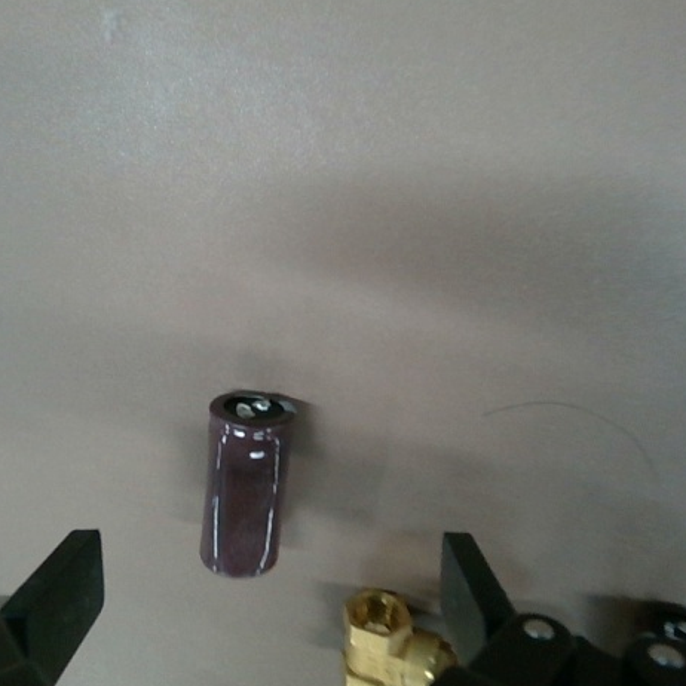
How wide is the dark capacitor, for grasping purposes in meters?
0.027 m

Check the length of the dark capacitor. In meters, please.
0.066 m

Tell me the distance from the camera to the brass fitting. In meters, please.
0.208 m

